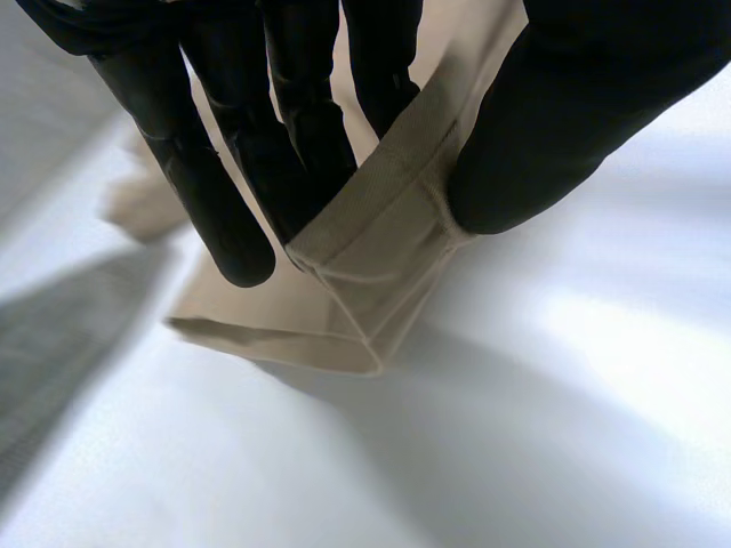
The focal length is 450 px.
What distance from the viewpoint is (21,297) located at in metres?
0.43

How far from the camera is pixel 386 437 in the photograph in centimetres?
25.5

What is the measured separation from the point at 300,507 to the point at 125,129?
22.74 inches

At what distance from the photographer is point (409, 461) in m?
0.24

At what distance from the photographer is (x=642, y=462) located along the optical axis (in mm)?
218

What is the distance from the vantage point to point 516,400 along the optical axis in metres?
0.25

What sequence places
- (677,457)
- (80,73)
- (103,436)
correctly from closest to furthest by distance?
(677,457) < (103,436) < (80,73)

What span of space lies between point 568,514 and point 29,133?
0.77 metres

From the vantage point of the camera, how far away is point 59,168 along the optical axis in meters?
0.66

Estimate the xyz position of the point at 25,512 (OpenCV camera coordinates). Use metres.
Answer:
(-0.225, 0.155, 0.294)

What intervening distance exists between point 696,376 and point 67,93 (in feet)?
2.60

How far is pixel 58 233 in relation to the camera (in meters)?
0.50

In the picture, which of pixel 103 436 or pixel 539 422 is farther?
pixel 103 436

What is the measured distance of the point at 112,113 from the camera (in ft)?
2.25

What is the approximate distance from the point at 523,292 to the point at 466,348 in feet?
0.17

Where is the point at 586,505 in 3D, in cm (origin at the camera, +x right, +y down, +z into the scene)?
(10.6, 11.0, 21.5)

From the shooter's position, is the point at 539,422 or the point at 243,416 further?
the point at 243,416

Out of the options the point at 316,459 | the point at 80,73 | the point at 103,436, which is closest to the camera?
the point at 316,459

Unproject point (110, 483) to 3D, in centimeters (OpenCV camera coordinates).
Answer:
(-16.8, 13.5, 29.0)

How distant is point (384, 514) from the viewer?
234 millimetres

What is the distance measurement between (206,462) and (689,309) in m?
0.30

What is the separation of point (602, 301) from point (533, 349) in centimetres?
5.0
